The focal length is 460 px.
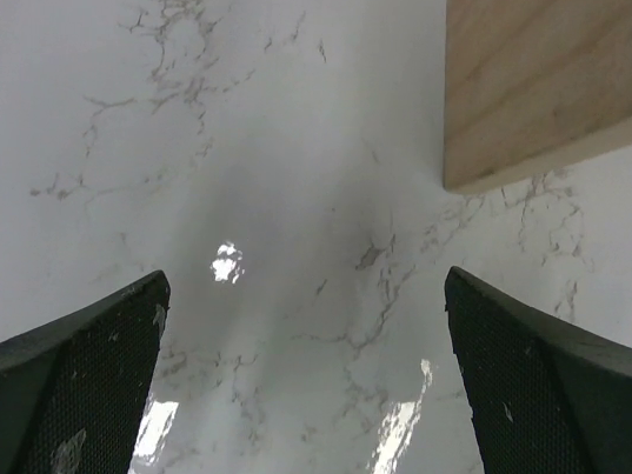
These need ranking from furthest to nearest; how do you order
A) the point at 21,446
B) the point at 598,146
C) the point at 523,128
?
the point at 523,128
the point at 598,146
the point at 21,446

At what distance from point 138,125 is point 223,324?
0.273 feet

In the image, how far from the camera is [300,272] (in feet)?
0.578

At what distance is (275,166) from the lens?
0.585 ft

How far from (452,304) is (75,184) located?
144 millimetres

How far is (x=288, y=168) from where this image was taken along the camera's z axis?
178 millimetres

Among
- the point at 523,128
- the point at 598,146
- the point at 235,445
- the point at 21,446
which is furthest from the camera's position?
the point at 235,445

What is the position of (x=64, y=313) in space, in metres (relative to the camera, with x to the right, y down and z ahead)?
(-0.094, 0.029, 0.171)

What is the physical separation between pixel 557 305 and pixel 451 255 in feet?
0.152

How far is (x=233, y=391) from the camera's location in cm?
17.2

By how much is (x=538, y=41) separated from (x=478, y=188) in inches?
2.42

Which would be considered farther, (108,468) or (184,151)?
(184,151)

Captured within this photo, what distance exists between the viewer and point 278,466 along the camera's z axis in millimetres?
172

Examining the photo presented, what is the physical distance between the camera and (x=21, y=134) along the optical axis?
0.568 feet

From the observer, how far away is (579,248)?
0.183 metres

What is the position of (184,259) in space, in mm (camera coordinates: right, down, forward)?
(-50, 8, 174)

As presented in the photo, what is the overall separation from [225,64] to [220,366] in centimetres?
11.7

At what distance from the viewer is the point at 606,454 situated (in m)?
0.071

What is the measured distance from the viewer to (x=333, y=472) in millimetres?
173

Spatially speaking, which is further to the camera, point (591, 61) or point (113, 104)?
point (113, 104)

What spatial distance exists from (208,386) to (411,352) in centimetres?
7.7

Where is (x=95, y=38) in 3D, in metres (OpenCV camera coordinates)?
(-0.087, -0.078, 0.177)

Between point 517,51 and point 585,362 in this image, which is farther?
point 517,51
